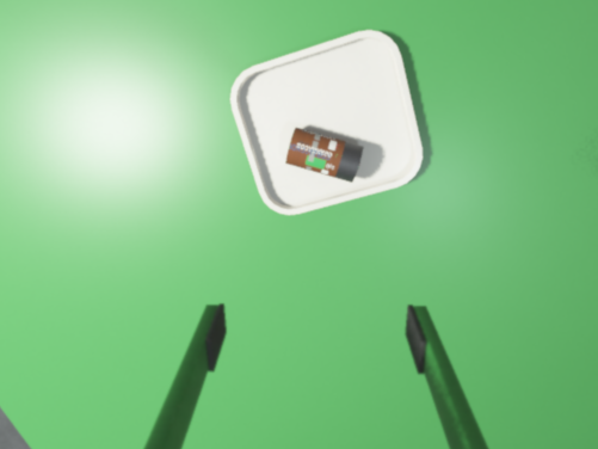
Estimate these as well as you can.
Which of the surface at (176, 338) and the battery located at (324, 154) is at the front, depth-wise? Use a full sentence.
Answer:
Between the surface at (176, 338) and the battery located at (324, 154), the one more in the foreground is the battery located at (324, 154).
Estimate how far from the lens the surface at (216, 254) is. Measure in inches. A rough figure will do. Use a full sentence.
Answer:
Relative to the camera, the surface at (216, 254) sits at a depth of 17 in.
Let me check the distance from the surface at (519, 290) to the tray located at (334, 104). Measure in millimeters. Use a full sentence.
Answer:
The direct distance between the surface at (519, 290) and the tray located at (334, 104) works out to 251 mm.
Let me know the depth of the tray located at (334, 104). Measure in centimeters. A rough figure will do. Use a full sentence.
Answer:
Looking through the camera, the tray located at (334, 104) is about 37 cm away.
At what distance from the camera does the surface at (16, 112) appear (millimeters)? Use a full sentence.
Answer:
The surface at (16, 112) lies at roughly 401 mm from the camera.
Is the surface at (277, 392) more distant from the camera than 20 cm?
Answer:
yes
